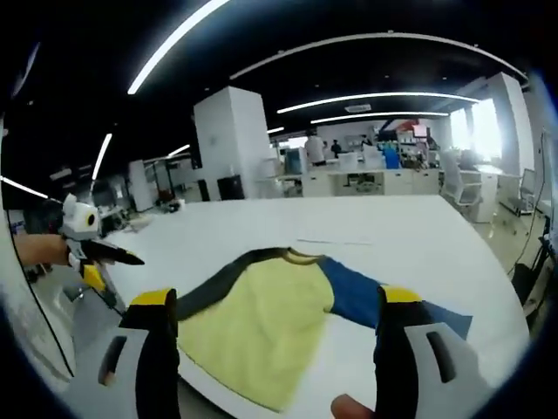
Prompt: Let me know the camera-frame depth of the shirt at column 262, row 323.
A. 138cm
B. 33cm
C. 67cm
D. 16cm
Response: B. 33cm

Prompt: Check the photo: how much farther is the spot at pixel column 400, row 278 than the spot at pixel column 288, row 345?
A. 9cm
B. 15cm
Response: A. 9cm

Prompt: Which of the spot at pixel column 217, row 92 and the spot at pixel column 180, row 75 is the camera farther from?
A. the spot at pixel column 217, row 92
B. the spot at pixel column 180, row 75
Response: A. the spot at pixel column 217, row 92

